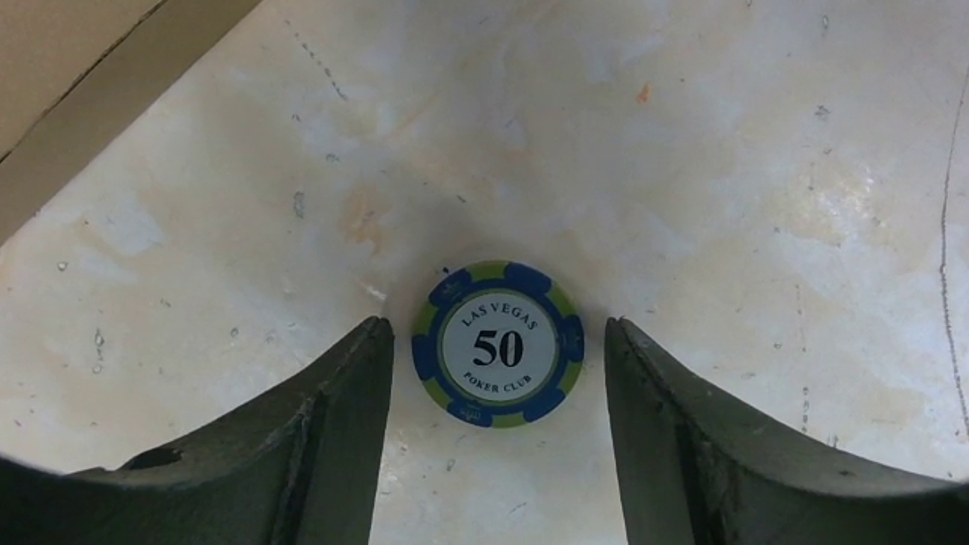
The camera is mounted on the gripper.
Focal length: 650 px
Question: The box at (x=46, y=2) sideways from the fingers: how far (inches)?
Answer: 3.9 inches left or so.

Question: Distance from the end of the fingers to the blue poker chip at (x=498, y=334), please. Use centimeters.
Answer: About 0.2 centimeters.

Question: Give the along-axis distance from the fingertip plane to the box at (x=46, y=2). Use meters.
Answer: Something like 0.051 meters.

